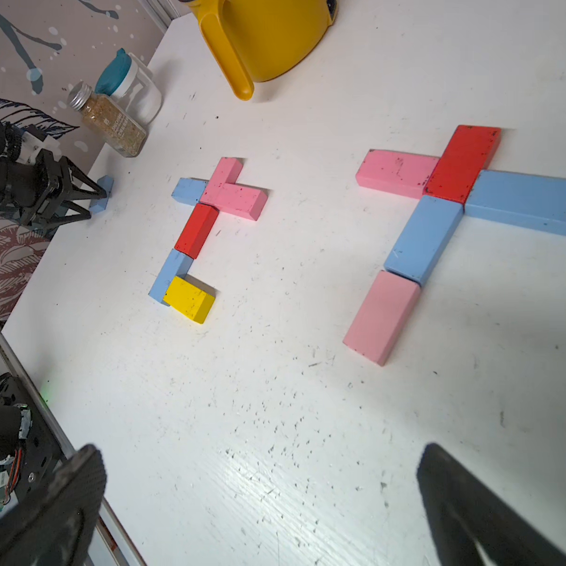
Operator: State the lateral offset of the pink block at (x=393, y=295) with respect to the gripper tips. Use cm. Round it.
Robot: right by 9
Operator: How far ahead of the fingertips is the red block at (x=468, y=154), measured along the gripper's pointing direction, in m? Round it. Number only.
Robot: 0.19
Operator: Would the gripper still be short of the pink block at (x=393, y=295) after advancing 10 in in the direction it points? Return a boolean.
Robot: false
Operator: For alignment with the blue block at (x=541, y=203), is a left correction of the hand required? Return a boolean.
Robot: false
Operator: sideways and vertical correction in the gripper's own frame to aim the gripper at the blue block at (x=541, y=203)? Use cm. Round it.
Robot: right by 18 / up by 4
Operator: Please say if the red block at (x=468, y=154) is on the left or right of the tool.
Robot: right
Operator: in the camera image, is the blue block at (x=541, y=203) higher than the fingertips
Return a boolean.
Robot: true
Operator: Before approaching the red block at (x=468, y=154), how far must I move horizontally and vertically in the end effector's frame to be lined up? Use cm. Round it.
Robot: right by 15 / up by 6
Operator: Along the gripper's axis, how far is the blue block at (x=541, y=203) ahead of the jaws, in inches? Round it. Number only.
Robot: 5
